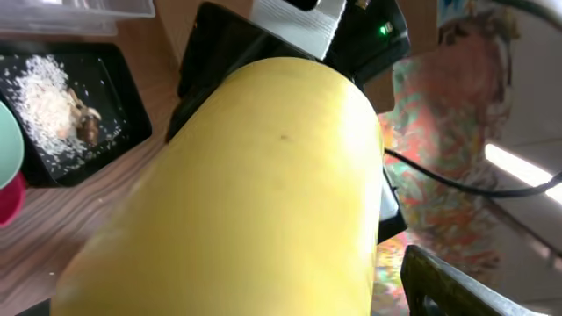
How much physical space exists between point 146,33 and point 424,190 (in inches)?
114.97

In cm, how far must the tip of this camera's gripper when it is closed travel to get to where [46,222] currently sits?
40.7

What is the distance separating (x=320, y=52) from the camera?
155 mm

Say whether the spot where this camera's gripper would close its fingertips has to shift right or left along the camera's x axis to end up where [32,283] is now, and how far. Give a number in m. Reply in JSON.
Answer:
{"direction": "left", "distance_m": 0.292}

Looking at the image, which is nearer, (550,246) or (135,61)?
(135,61)

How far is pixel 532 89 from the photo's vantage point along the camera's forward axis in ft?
7.577

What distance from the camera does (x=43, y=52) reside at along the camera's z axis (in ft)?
1.325

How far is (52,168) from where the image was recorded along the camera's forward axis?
38.2 centimetres

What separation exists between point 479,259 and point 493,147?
116.7cm

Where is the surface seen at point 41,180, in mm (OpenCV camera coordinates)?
(-299, 27, 351)

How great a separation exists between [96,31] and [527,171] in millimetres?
3181

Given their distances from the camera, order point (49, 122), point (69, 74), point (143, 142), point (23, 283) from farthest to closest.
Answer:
1. point (143, 142)
2. point (69, 74)
3. point (49, 122)
4. point (23, 283)

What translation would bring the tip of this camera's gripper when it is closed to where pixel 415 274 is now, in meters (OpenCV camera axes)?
(0.042, 0.001, -0.010)

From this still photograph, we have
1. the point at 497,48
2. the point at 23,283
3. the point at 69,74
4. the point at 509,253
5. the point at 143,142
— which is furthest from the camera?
the point at 509,253

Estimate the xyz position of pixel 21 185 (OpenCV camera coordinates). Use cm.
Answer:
(-30.3, 3.1, 32.8)

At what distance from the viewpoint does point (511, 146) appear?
2.507m

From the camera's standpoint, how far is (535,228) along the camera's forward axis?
2.495 m

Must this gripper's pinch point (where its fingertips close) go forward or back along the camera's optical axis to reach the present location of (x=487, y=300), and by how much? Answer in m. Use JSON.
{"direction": "back", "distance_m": 0.036}

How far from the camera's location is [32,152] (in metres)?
0.334

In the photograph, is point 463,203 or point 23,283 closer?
point 23,283

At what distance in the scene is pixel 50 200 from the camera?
0.376m

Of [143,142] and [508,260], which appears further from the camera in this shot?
[508,260]

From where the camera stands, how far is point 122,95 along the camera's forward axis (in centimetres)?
54.9

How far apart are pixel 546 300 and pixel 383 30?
3.619 m

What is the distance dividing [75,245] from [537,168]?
10.483ft

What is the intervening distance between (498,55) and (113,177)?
298.8cm

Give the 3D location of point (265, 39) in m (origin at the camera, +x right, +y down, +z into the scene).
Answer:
(-0.008, -0.061, 0.147)
